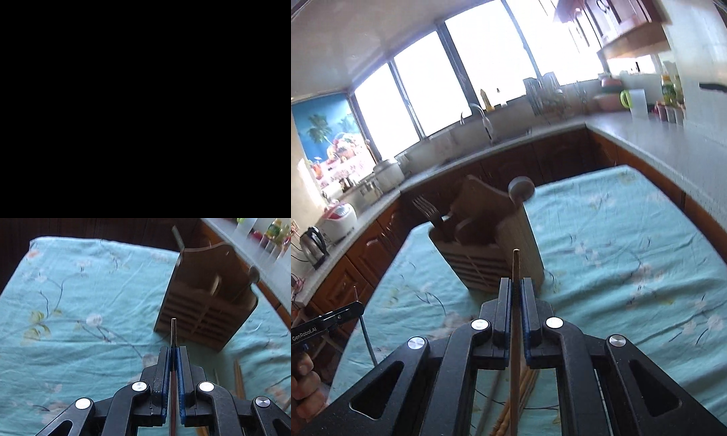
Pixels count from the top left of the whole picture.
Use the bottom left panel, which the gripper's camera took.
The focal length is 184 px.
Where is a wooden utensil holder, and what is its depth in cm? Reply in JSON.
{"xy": [203, 300], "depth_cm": 28.5}
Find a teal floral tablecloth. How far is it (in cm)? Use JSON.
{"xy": [67, 300], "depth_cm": 32.0}
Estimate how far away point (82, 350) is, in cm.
25.9
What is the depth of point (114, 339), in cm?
29.7
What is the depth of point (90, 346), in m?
0.270
